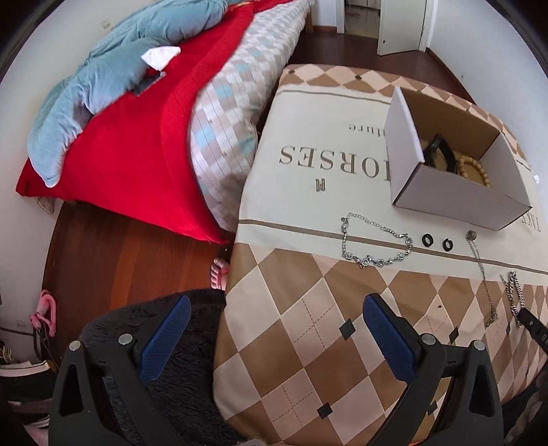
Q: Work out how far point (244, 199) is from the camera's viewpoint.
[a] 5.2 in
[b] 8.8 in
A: b
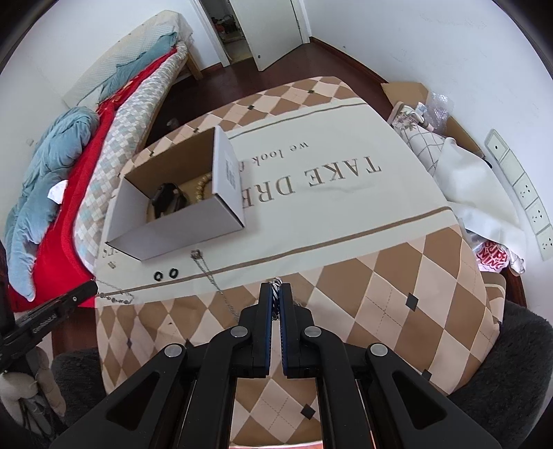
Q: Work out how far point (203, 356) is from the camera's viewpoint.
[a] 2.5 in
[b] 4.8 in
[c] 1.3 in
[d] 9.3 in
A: a
